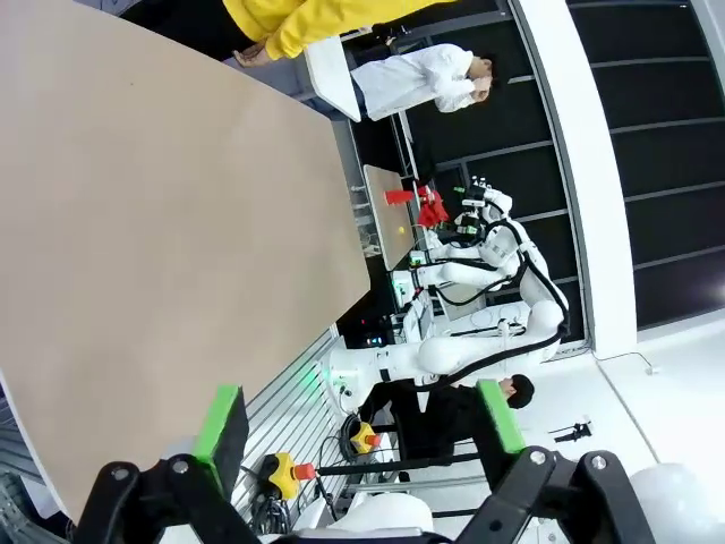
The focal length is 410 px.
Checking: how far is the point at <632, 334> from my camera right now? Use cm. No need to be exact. 421 cm
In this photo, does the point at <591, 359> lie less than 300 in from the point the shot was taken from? yes
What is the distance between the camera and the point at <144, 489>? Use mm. 90 mm
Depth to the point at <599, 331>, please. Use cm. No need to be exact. 435 cm
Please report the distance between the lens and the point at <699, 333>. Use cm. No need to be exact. 365 cm
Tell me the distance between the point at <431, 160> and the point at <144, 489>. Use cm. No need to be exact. 474 cm
